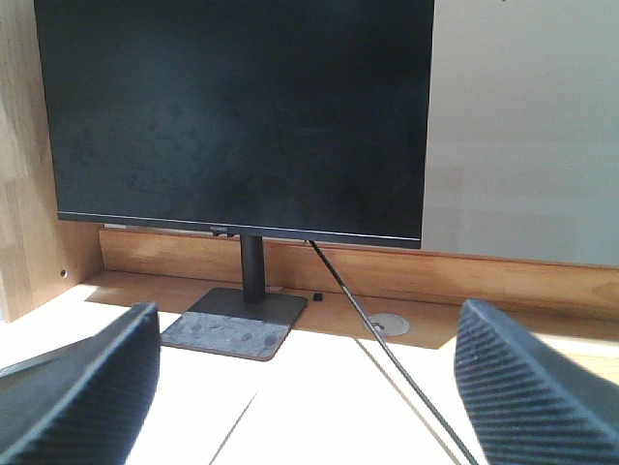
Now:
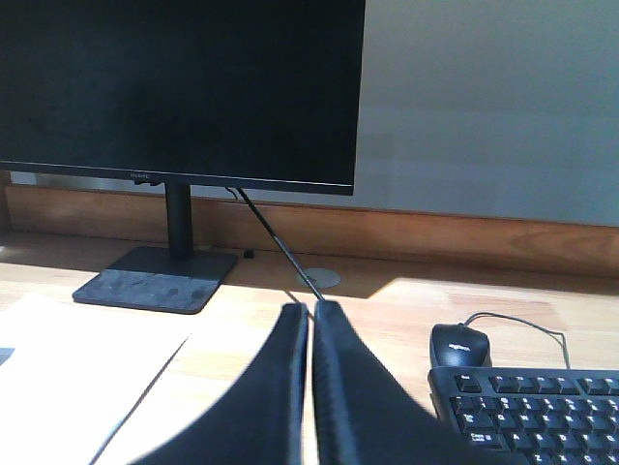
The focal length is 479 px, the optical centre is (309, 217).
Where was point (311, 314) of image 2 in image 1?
[380, 366]
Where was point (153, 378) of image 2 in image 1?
[230, 428]
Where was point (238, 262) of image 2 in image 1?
[308, 305]
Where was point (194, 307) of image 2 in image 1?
[267, 354]
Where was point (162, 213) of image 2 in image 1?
[238, 256]
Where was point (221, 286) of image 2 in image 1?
[292, 331]
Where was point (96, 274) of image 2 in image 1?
[178, 317]
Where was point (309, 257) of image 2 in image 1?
[377, 301]
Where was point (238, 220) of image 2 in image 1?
[308, 263]
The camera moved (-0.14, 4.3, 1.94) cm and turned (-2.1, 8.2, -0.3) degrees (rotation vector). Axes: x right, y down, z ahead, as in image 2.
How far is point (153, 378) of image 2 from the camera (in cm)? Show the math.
Match in image 1: (230, 428)
Lens distortion: small
Without the rotation = (230, 428) rotated by (2.1, -8.2, 0.3) degrees = (158, 414)
Shift in y = 414 − 378 = 36 px
Pixels from centre = 414 − 217 = 197 px
Depth = (focal length × move down − pixels from centre × move ahead) / shift = (479 × 4.3 − 197 × 1.94) / 36 = (2059.7 − 382.18) / 36 = 1677.52 / 36 = 46.6 cm
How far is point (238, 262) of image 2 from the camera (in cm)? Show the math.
Match in image 1: (308, 305)
Lens distortion: small
Without the rotation = (308, 305) rotated by (2.1, -8.2, 0.3) degrees = (239, 288)
Shift in y = 288 − 262 = 26 px
Pixels from centre = 288 − 217 = 71 px
Depth = (focal length × move down − pixels from centre × move ahead) / shift = (479 × 4.3 − 71 × 1.94) / 26 = (2059.7 − 137.74) / 26 = 1921.96 / 26 = 73.9 cm
